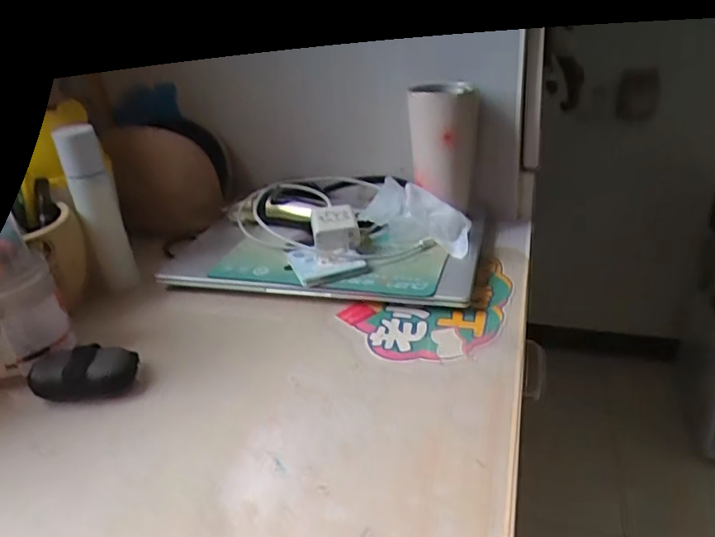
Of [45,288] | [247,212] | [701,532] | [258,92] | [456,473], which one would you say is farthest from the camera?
[701,532]

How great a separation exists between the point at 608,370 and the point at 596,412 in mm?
118

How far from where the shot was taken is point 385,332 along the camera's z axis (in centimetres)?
51.1

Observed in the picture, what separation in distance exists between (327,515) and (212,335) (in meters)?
0.24

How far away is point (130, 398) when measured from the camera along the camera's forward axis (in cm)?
45.5

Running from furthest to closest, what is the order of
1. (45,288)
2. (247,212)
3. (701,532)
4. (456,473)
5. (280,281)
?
(701,532) > (247,212) > (280,281) > (45,288) > (456,473)

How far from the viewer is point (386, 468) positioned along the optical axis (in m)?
0.38

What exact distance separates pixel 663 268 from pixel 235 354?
5.039 ft

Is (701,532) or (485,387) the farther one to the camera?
(701,532)

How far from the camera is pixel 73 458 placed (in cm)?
40.4

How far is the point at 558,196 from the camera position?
1165 mm

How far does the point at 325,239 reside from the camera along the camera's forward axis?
57.5 cm

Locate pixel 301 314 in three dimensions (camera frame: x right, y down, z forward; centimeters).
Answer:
(-5.6, 4.6, 54.2)

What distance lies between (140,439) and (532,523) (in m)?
1.19

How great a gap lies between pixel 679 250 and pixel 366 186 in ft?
4.20

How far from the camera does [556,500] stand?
4.430 ft

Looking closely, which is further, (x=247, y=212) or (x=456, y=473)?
(x=247, y=212)

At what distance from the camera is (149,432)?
0.42 meters

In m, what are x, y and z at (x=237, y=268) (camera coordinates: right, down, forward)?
(-0.130, 0.000, 0.590)

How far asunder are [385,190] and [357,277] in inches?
5.92

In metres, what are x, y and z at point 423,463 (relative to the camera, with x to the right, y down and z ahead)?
(0.047, 0.136, 0.380)

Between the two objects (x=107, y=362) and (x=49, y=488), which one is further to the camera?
(x=107, y=362)

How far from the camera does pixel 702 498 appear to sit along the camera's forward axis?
1.28 meters
